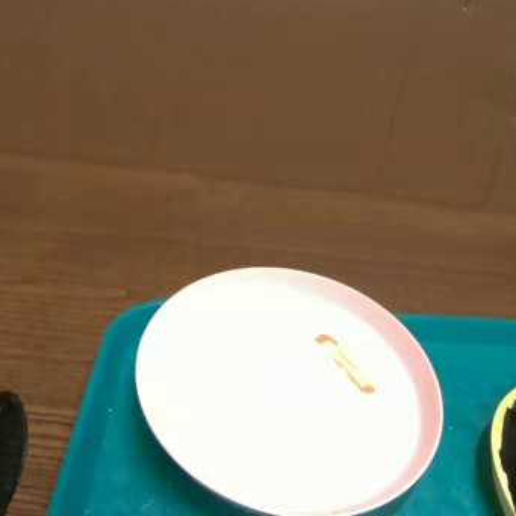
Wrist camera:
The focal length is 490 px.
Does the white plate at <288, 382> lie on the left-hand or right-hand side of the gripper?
Right, I think.

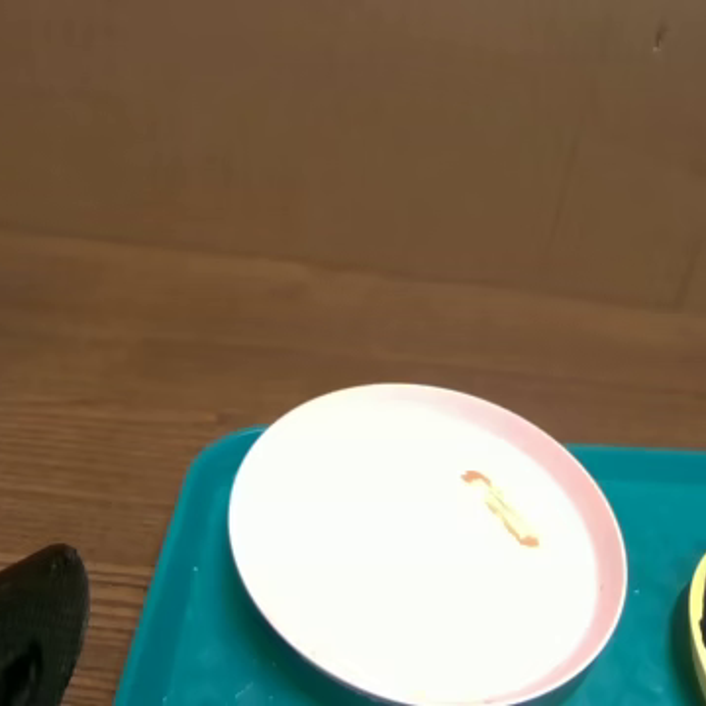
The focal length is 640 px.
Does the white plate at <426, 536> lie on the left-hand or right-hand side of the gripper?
Right, I think.

